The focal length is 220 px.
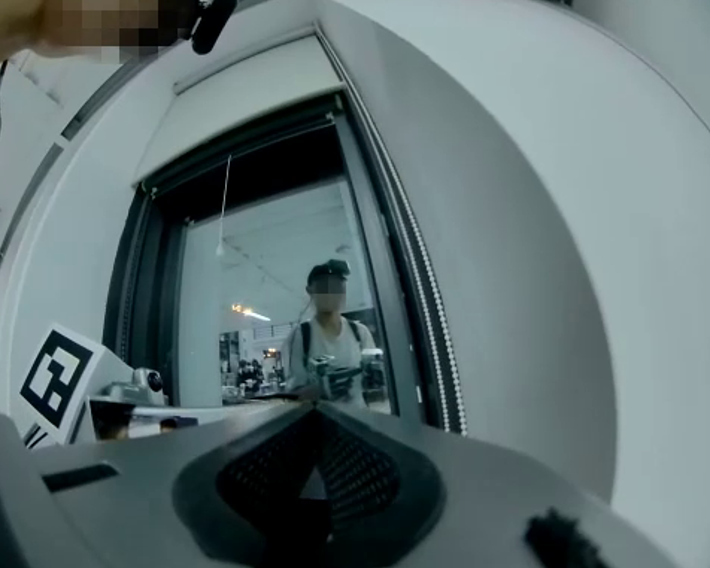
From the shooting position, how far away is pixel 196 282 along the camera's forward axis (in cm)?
62.3

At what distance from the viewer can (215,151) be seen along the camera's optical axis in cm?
51.5

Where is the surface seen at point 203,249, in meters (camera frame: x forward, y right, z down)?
(0.656, -0.510, -0.121)

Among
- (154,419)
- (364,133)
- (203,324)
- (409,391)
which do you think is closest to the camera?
(154,419)

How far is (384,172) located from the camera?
382 mm

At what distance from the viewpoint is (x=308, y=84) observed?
49.9 centimetres

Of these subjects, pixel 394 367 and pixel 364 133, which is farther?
pixel 364 133

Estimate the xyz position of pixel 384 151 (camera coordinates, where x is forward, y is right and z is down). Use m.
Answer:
(0.398, 0.061, -0.251)

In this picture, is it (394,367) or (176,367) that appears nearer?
(394,367)

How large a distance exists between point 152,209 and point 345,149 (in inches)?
25.25

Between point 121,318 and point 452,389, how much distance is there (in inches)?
29.23

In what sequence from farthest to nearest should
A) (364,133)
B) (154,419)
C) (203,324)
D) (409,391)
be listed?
(203,324) → (364,133) → (409,391) → (154,419)

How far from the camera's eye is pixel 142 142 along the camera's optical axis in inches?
20.86

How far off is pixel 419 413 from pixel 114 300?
754 millimetres

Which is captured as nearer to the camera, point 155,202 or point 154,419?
point 154,419

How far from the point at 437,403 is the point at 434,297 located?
139mm

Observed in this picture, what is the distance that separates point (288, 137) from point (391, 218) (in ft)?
1.268

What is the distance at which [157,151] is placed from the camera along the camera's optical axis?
0.523 m

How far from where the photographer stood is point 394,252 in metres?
0.378

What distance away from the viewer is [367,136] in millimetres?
419

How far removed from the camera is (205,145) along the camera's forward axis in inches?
19.57

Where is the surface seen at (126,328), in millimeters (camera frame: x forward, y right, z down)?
(398, -586, 116)

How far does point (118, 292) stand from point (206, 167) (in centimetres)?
44.0
